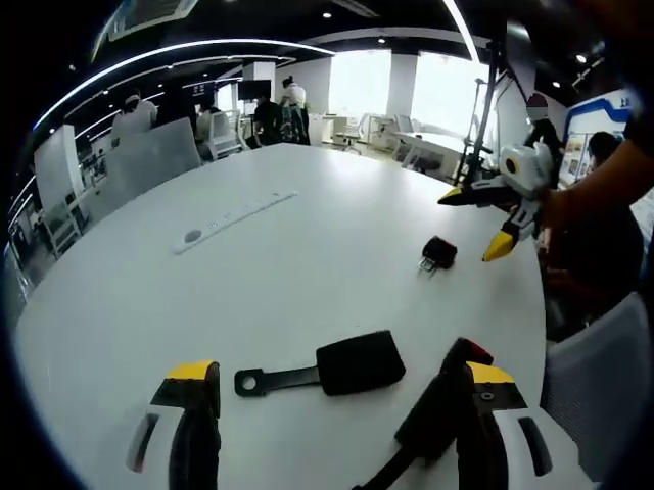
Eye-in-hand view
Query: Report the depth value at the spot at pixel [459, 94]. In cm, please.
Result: The camera is 294.2 cm from the spot at pixel [459, 94].
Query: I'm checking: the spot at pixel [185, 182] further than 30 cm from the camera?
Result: Yes
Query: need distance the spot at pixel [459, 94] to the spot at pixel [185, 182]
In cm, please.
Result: My estimate is 503.4 cm.
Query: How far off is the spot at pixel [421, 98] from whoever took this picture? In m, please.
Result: Maybe 3.468 m.
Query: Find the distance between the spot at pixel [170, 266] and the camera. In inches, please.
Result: The camera is 10.9 in from the spot at pixel [170, 266].
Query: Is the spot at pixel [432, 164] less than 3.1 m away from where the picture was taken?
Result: Yes
